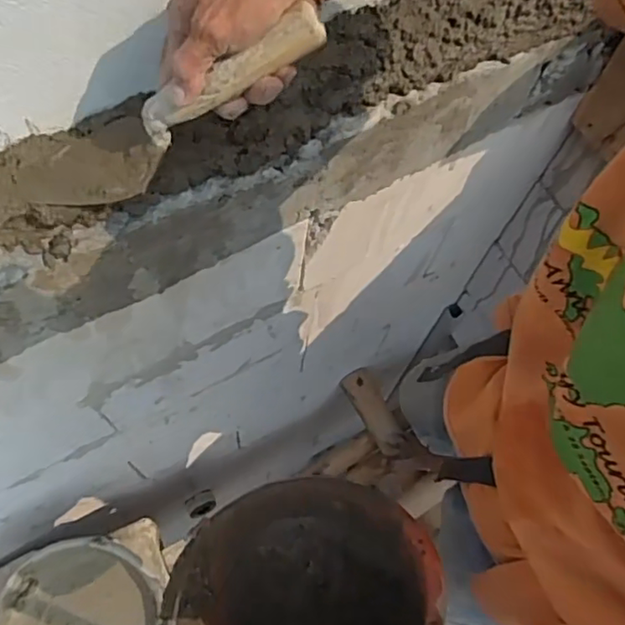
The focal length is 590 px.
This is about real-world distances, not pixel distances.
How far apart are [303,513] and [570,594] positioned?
283 millimetres

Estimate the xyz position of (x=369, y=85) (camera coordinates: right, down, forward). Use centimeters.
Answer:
(5.5, -22.2, 57.7)

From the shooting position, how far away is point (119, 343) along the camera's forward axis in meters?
0.694

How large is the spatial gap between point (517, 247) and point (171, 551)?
0.928 m

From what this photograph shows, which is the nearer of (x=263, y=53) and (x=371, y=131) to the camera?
(x=263, y=53)

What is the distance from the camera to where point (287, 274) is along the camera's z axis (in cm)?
78.7

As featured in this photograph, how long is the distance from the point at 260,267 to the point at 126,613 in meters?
0.659

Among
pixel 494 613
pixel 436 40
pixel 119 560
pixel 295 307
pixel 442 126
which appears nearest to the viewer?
pixel 494 613

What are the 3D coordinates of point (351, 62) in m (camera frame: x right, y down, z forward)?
(0.037, -0.235, 0.554)

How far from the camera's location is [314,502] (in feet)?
2.075

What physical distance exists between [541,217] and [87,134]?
0.796 m

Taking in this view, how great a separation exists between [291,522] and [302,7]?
490mm

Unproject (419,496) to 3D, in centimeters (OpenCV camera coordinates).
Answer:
(24.6, 42.5, 139.5)

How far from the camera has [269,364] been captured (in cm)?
108.7

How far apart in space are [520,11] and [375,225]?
0.989 feet

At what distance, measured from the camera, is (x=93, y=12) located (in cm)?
43.2

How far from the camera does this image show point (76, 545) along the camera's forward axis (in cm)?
98.1

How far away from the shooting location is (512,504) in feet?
1.515

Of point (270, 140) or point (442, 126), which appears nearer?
point (270, 140)

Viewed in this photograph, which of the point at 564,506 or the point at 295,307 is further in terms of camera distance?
the point at 295,307

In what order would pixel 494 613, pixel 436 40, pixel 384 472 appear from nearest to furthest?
pixel 494 613 < pixel 436 40 < pixel 384 472

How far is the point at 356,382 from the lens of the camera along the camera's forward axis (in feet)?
4.965

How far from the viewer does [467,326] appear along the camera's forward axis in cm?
148.9
